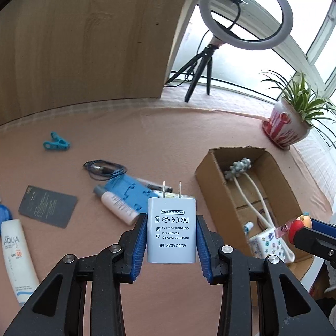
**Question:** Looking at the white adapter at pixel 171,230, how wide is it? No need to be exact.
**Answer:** 3 cm

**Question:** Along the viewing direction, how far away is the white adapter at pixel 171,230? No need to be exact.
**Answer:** 10 cm

